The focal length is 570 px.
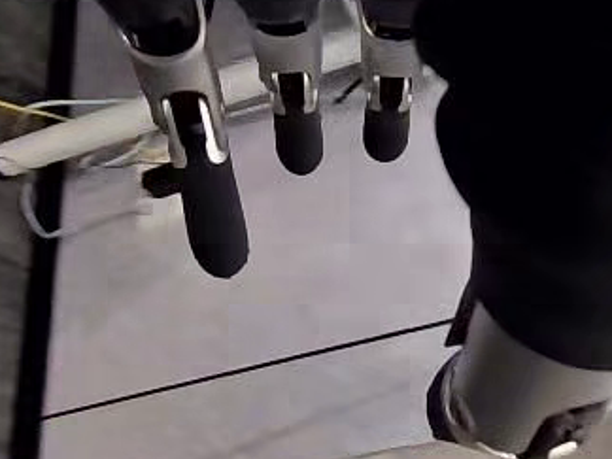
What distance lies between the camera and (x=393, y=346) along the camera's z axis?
0.698 m

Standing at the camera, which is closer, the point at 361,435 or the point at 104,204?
the point at 361,435

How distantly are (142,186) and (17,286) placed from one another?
25.0 centimetres

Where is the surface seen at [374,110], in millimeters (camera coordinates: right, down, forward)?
(21, -35, 165)

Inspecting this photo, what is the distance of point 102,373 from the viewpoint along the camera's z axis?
825 mm

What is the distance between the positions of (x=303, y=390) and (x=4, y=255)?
0.555m

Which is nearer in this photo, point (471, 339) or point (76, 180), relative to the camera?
point (471, 339)

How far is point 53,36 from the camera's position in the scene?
46.68 inches

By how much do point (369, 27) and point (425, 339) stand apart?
23.62 inches

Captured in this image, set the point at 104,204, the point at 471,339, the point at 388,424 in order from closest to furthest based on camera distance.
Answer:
the point at 471,339 < the point at 388,424 < the point at 104,204

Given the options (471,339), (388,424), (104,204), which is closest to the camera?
(471,339)

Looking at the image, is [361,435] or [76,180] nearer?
[361,435]

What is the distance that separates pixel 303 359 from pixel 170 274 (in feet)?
0.822

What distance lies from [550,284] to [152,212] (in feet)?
2.926

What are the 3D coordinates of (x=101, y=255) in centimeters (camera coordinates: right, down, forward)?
(-31.0, 4.1, 91.5)

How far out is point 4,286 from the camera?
3.100 feet

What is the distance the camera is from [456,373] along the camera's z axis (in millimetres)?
104

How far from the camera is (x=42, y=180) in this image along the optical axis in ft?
3.339

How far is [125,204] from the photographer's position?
37.00 inches

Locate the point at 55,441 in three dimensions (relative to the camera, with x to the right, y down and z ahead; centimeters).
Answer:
(-33.1, 28.4, 80.4)

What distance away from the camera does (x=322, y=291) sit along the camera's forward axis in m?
0.764

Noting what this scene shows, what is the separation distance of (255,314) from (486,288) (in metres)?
0.718

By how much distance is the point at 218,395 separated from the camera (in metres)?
0.752
